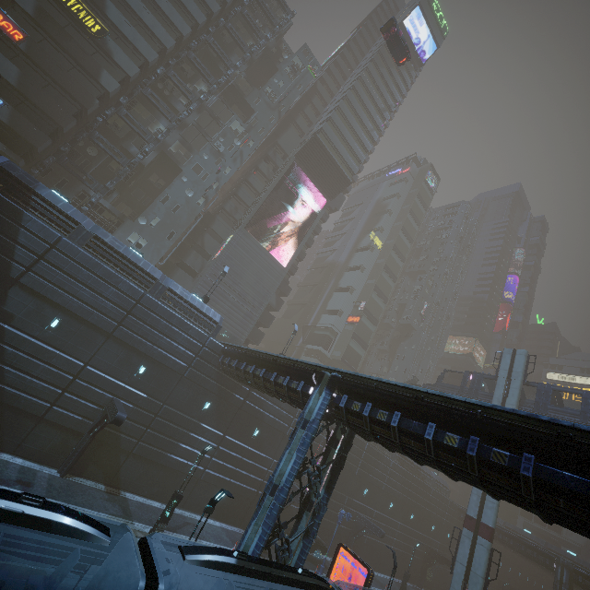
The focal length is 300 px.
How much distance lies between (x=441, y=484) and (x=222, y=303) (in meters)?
43.7

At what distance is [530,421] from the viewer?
27.5ft

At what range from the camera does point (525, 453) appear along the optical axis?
26.9ft

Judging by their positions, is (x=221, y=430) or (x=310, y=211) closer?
(x=221, y=430)

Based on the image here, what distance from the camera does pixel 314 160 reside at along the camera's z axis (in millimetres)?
44969

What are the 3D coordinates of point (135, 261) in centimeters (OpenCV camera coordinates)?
(-1182, -250, 2192)

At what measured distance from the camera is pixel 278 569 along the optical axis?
8852 millimetres

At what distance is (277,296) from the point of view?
45438 mm

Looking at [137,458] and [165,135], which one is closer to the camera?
[137,458]

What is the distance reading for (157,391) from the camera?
2211 cm

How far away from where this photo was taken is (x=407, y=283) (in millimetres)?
79062

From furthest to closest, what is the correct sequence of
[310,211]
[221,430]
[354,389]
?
[310,211]
[221,430]
[354,389]

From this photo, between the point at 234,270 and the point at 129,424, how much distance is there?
21.5 meters

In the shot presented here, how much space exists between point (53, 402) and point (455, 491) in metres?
92.3

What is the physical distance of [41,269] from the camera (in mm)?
18266

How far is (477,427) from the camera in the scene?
9.02 meters

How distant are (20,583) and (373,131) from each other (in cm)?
6063

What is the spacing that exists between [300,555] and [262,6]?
195 ft

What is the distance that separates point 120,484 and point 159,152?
110 feet

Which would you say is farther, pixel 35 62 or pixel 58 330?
pixel 35 62

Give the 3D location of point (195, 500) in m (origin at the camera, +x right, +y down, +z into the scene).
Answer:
(-7.91, 16.36, 23.53)

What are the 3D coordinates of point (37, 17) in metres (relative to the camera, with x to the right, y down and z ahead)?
(-22.72, -24.43, 26.02)

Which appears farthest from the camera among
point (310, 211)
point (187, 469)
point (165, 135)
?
point (310, 211)
